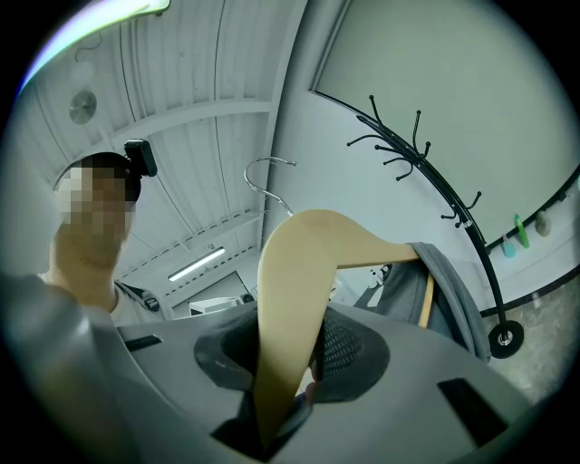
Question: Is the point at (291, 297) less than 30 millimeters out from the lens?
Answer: No

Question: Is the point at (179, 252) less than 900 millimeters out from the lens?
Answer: No

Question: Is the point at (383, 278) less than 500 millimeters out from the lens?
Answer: No

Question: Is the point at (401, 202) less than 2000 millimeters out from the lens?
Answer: Yes

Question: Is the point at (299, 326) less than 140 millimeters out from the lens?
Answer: Yes

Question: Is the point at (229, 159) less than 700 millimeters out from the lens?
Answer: No

